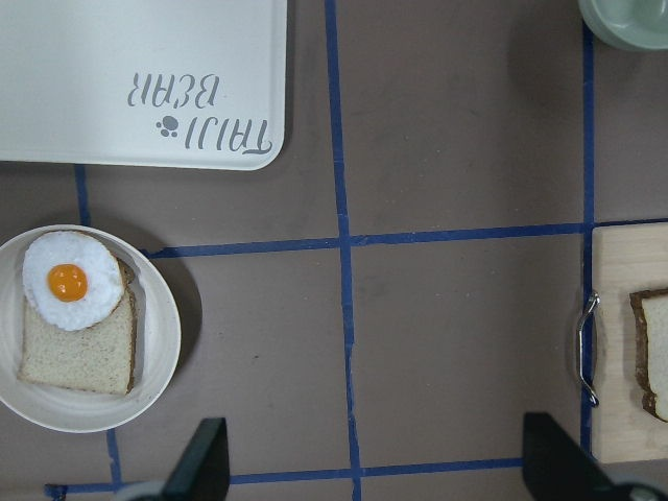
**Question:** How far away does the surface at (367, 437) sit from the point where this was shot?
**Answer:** about 488mm

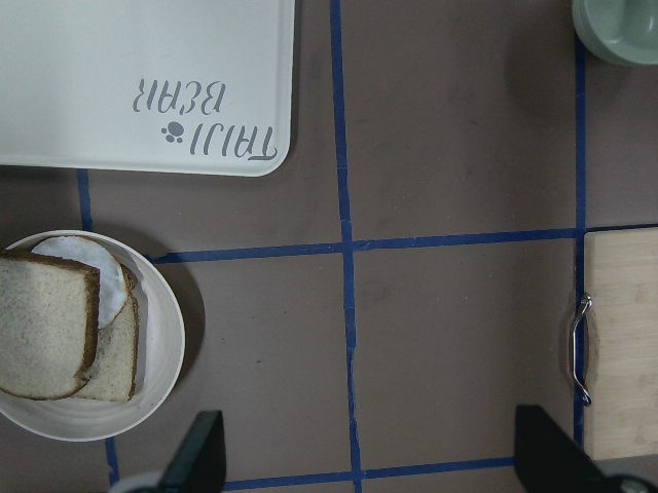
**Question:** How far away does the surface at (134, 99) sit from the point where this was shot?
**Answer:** about 435mm

